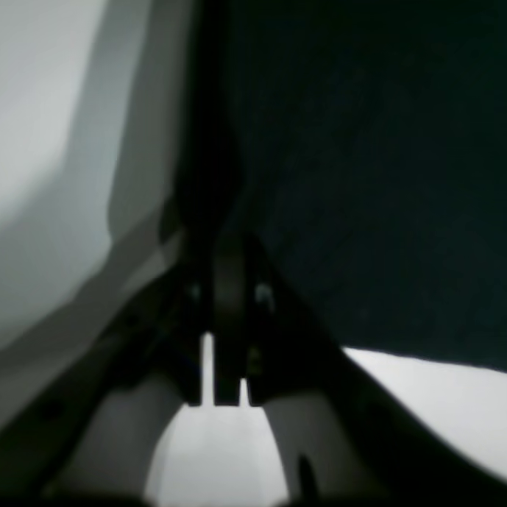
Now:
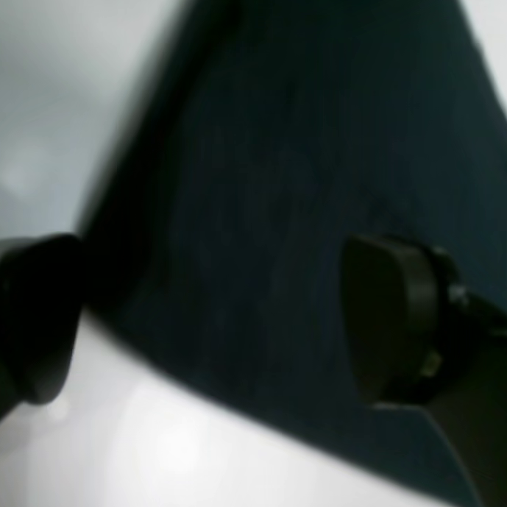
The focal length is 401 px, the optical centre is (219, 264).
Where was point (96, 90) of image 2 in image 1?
out of view
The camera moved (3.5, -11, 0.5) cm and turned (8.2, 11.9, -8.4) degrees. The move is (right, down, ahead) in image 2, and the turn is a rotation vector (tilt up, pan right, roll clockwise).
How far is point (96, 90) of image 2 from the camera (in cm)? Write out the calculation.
In image 1: out of view, so can't triangulate
Depth by eye ~ 13.1 cm
